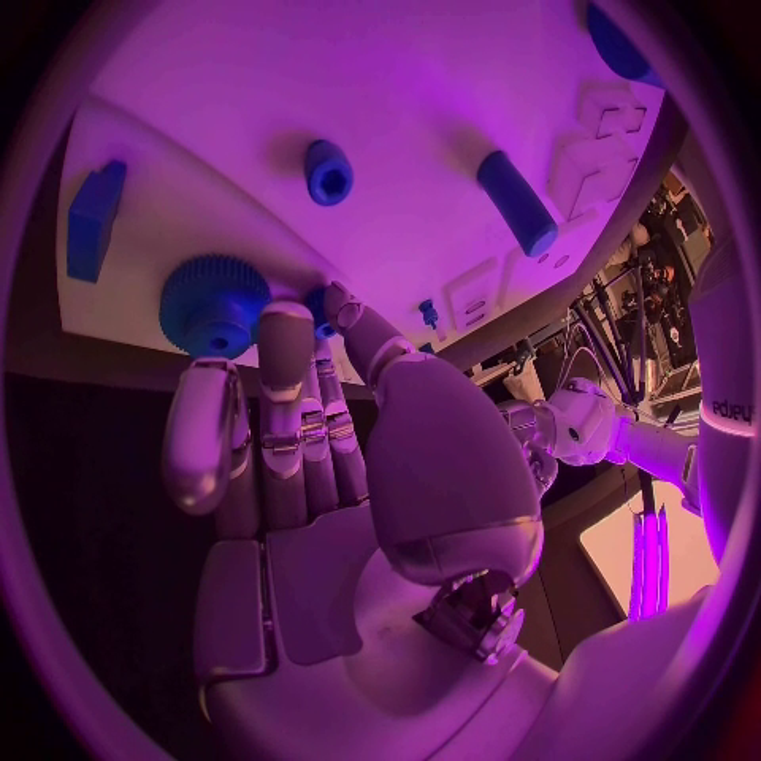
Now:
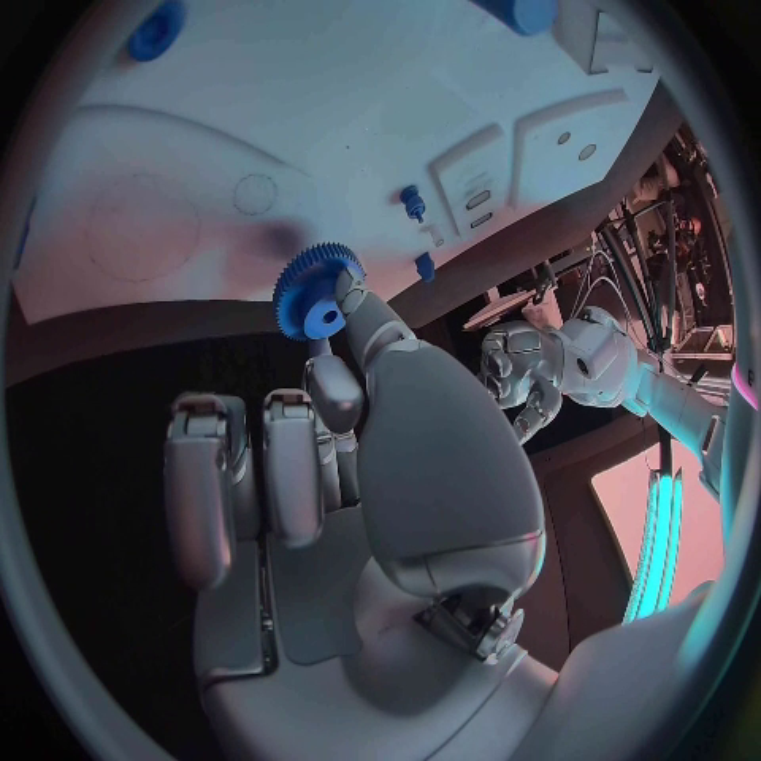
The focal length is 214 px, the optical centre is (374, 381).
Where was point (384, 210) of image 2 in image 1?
[405, 314]
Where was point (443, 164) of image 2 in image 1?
[454, 286]
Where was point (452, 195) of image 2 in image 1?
[457, 306]
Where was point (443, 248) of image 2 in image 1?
[444, 341]
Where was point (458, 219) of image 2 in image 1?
[458, 321]
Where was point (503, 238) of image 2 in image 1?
[490, 328]
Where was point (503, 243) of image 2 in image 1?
[489, 331]
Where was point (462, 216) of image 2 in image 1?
[461, 318]
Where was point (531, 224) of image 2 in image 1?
[514, 314]
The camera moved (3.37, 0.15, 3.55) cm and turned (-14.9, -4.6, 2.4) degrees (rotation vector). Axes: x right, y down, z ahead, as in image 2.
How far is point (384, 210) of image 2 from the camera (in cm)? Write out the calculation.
In image 1: (405, 314)
Lens distortion: too large to triangulate
Depth by eye ≈ 13.6 cm
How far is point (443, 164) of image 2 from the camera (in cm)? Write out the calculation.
In image 1: (454, 286)
Lens distortion: too large to triangulate
Depth by eye ≈ 10.5 cm
